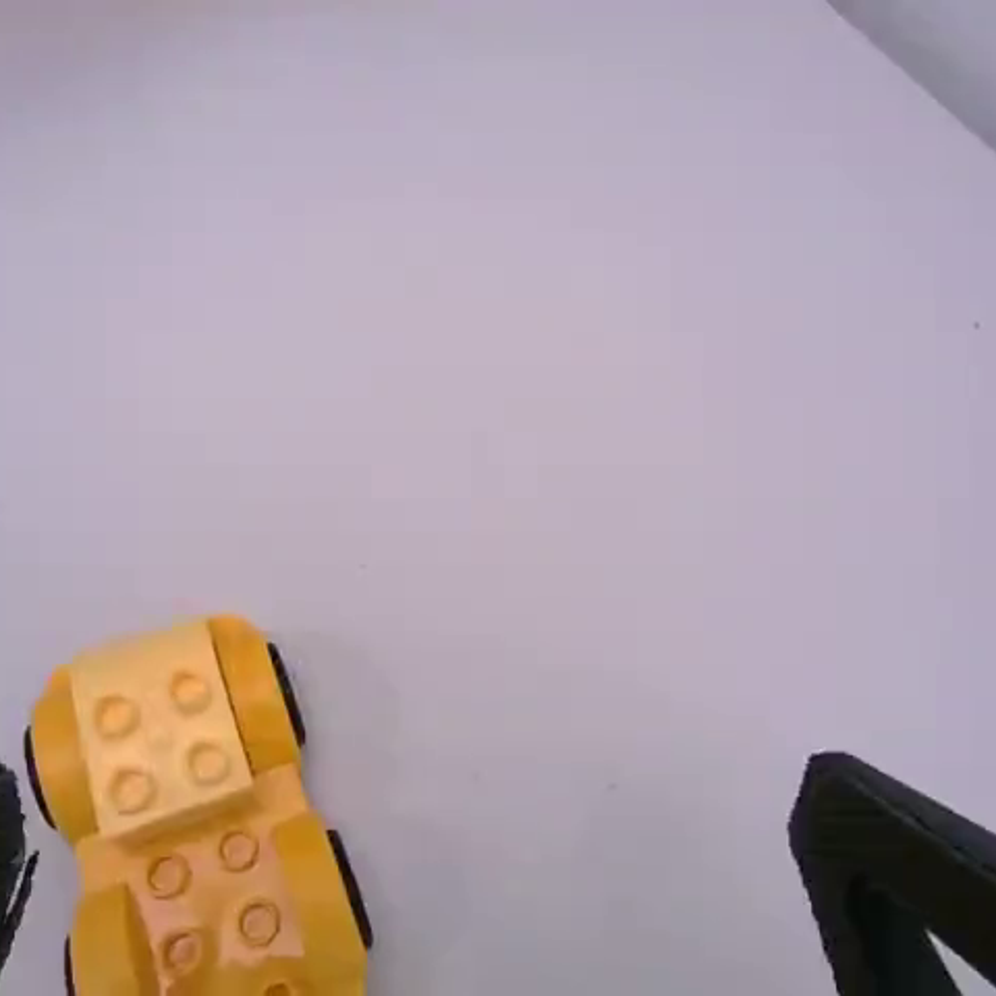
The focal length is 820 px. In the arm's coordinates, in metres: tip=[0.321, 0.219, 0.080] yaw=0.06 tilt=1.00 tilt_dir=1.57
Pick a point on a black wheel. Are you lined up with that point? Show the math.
Black wheel: pixel (337, 845)
Going straight down, the gripper lands at: (370, 902)
Gap right in the picture ≈ -0.008 m
Gap up in the picture ≈ 0.010 m
Picture right, in the arm's axes = (cos(yaw), sin(yaw)) = (cos(0.06), sin(0.06)) = (0.998, 0.060)
Picture up, in the arm's axes = (-sin(yaw), cos(yaw)) = (-0.060, 0.998)
Move = gap right × picture right + gap up × picture up = -0.008 × (0.998, 0.060) + 0.010 × (-0.060, 0.998) = (-0.009, 0.010) m
New position = tip + move = (0.321, 0.219) + (-0.009, 0.010) = (0.312, 0.229) m
Distance to move = √((-0.009)² + 0.010²) = 0.013 m
Lined up (within 0.02 m)? 0.013 < 0.02, so yes
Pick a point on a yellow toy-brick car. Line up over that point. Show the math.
Yellow toy-brick car: pixel (167, 735)
Going straight down, the gripper lands at: (370, 902)
Gap right in the picture ≈ -0.045 m
Gap up in the picture ≈ 0.029 m
Picture right, in the arm's axes = (cos(yaw), sin(yaw)) = (cos(0.06), sin(0.06)) = (0.998, 0.060)
Picture up, in the arm's axes = (-sin(yaw), cos(yaw)) = (-0.060, 0.998)
Move = gap right × picture right + gap up × picture up = -0.045 × (0.998, 0.060) + 0.029 × (-0.060, 0.998) = (-0.047, 0.026) m
New position = tip + move = (0.321, 0.219) + (-0.047, 0.026) = (0.274, 0.245) m
Distance to move = √((-0.047)² + 0.026²) = 0.054 m
Lined up before moving (within 0.02 m)? 0.054 ≥ 0.02, so no
